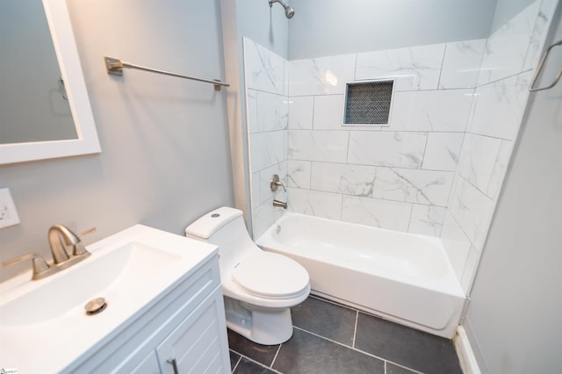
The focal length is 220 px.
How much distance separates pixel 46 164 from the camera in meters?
0.73

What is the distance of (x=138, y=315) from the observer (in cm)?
59

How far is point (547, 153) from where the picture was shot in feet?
2.84

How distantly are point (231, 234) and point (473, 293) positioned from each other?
151 cm

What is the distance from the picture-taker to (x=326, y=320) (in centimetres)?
157

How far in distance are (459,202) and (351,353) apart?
1262 mm

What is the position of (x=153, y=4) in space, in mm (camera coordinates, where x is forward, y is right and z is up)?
(975, -568, 810)

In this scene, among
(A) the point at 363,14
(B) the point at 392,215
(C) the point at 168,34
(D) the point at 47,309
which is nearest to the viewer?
(D) the point at 47,309

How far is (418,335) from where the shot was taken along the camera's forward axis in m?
1.46

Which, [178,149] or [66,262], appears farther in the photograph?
[178,149]

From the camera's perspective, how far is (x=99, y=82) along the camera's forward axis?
83cm

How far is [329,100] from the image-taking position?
6.38 feet

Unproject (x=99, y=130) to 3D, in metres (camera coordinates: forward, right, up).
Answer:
(0.86, -0.71, 0.22)

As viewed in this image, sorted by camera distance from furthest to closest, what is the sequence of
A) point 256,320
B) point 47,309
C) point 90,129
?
point 256,320
point 90,129
point 47,309

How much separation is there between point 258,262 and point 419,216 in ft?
4.76

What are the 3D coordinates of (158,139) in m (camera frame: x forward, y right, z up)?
(1.08, -0.60, 0.24)

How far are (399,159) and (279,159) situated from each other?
1.04m

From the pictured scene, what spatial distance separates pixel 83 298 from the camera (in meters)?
0.76

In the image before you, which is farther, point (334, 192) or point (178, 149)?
point (334, 192)

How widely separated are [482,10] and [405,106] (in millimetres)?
681

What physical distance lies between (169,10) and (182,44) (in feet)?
0.45

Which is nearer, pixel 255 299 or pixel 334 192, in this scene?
pixel 255 299

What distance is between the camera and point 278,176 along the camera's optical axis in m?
2.09
